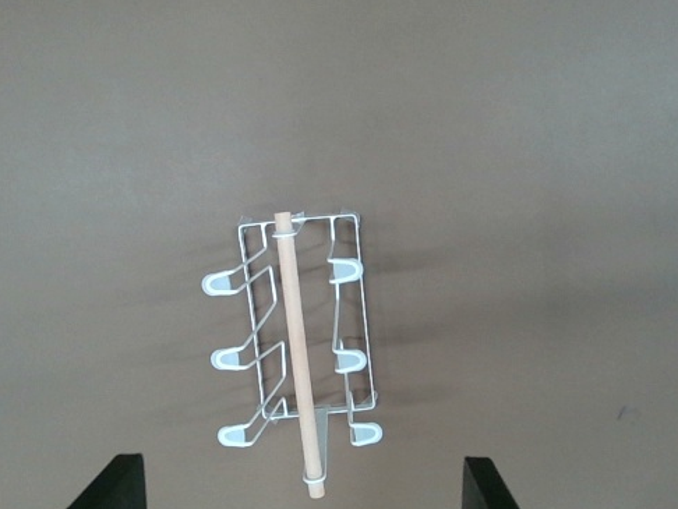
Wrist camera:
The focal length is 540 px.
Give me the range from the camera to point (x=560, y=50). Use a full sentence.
From the viewpoint of this photo, point (x=560, y=50) is 0.592m away.
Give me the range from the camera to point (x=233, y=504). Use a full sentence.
From the viewpoint of this photo, point (x=233, y=504) is 0.648m away.
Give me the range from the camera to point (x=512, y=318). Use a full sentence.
From the viewpoint of this photo, point (x=512, y=318) is 0.625m away.
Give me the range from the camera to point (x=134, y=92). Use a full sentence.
From the viewpoint of this photo, point (x=134, y=92) is 0.595m away.
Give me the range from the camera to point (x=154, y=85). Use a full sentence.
From the viewpoint of this photo, point (x=154, y=85) is 0.594m away.
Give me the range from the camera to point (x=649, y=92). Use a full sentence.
From the viewpoint of this photo, point (x=649, y=92) is 0.598m away.
